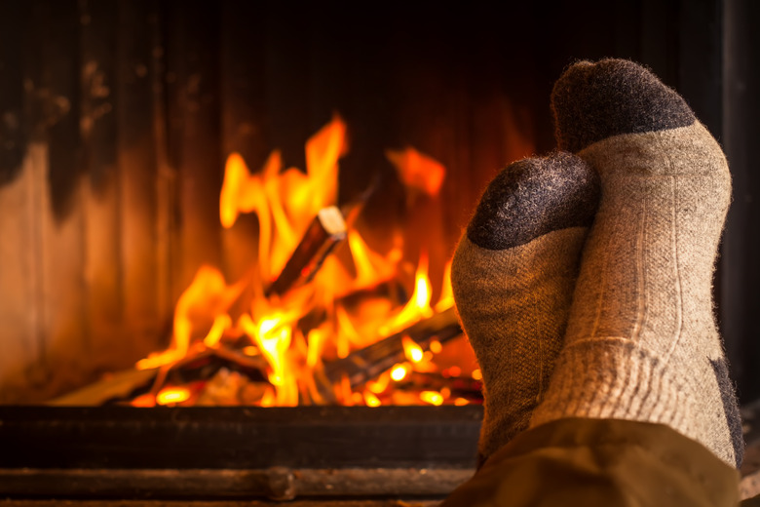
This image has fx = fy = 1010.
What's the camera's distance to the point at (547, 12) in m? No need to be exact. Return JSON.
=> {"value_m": 1.09}
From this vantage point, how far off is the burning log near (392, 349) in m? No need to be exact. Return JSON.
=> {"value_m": 1.03}
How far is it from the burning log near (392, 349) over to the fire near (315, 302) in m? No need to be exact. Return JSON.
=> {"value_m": 0.15}
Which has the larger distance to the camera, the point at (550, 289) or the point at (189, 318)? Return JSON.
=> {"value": "point at (189, 318)"}
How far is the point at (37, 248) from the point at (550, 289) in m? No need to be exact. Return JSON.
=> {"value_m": 0.60}
